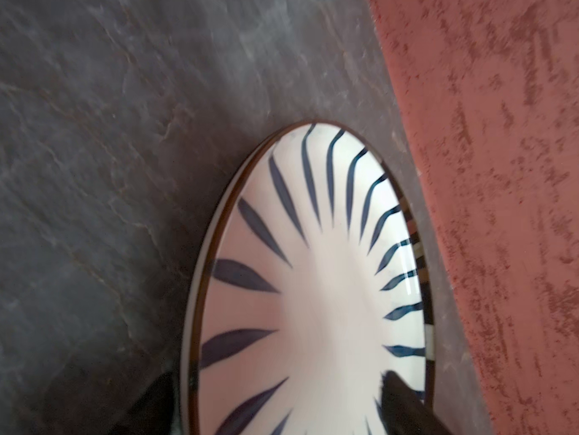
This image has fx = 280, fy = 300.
(1) Depth-wise, how much farther is the spot at 150,140 than the spot at 404,405? Report lengths in millimetres. Return JSON.
Solution: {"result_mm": 39}
(2) How far back from the lens is the spot at 469,377? Report lengths in millimetres. Return JSON.
Solution: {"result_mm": 379}
(3) What distance separates the spot at 294,271 from the camera? Report lengths in millimetres. Return JSON.
Solution: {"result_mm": 132}
